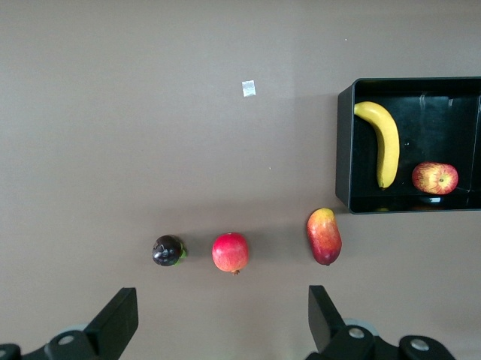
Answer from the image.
What is the separation between the fingertips and the dark purple fruit? Measure in mm.
Answer: 450 mm
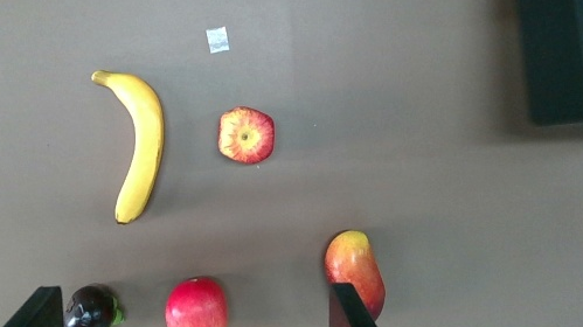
What is the separation between the fingertips and the banana? Measure in mm.
Answer: 404 mm
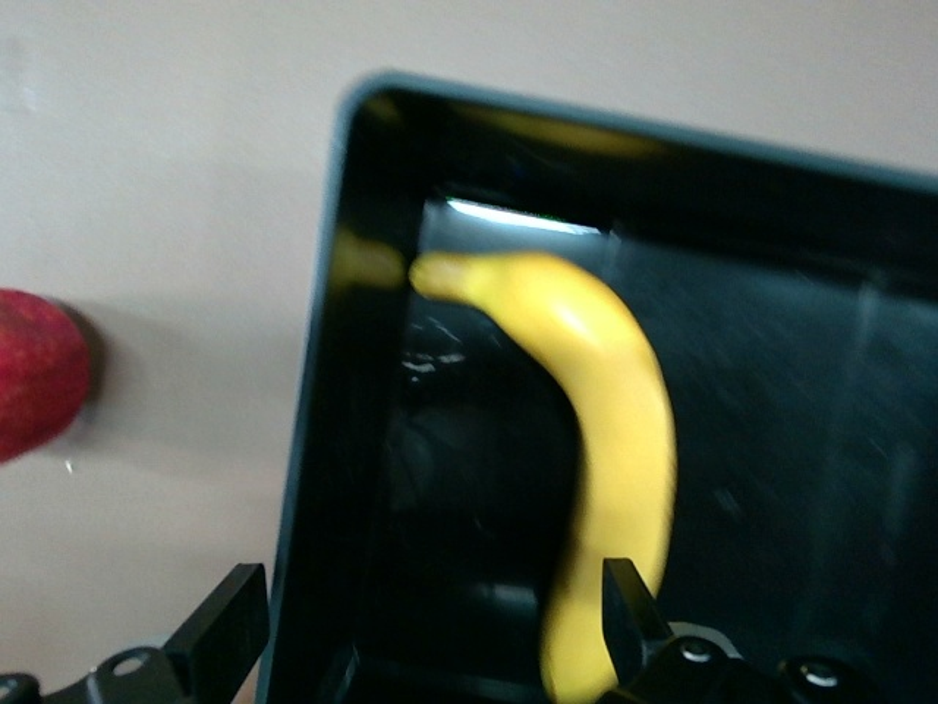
What is the separation between the fingertips and the banana at column 551, row 307? Measure in mm.
Answer: 98 mm
